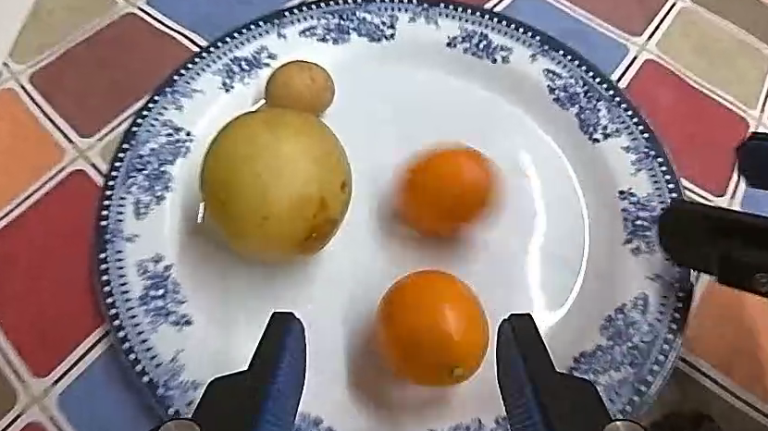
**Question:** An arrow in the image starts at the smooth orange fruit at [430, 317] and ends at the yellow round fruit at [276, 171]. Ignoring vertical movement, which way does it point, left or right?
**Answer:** left

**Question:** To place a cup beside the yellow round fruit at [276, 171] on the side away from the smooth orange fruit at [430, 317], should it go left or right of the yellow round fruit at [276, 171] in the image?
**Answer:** left

